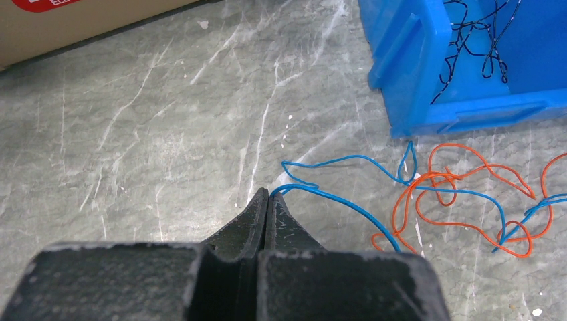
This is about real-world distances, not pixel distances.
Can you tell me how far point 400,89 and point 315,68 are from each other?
0.090 meters

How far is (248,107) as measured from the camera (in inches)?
10.83

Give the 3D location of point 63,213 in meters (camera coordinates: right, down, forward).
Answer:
(-0.189, 0.044, 0.246)

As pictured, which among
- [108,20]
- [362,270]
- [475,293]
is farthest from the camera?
[108,20]

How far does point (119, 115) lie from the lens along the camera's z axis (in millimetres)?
270

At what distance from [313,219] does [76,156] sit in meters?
0.221

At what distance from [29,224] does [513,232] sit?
41.8 cm

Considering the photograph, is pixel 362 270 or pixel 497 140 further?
pixel 497 140

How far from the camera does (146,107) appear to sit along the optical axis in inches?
10.74

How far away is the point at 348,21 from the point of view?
302 mm

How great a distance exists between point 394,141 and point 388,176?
0.035 metres

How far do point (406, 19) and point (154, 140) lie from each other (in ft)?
0.747

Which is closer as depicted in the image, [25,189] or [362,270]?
[362,270]

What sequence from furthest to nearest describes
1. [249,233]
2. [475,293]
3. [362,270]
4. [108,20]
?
[108,20]
[475,293]
[249,233]
[362,270]

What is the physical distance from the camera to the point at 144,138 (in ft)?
0.870

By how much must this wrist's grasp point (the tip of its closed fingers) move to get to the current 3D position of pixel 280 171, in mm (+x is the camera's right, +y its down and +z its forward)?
(4, -9, 111)

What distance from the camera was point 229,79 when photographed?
28.2 cm

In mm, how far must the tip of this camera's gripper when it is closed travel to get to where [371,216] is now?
132

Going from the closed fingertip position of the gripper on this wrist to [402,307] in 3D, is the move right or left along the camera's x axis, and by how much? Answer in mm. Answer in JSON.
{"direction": "right", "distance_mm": 19}

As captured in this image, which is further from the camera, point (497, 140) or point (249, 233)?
point (497, 140)

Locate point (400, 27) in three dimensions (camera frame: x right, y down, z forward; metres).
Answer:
(0.084, -0.096, 0.204)

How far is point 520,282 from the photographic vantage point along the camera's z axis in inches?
9.44

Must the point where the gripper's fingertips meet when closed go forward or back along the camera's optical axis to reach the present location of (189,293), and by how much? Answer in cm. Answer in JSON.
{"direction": "back", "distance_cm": 11.6}

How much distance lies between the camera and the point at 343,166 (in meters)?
0.262

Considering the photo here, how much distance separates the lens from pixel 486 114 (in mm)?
222

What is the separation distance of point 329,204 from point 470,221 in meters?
0.125

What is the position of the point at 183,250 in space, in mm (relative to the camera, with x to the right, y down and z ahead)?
(-12, 10, 34)
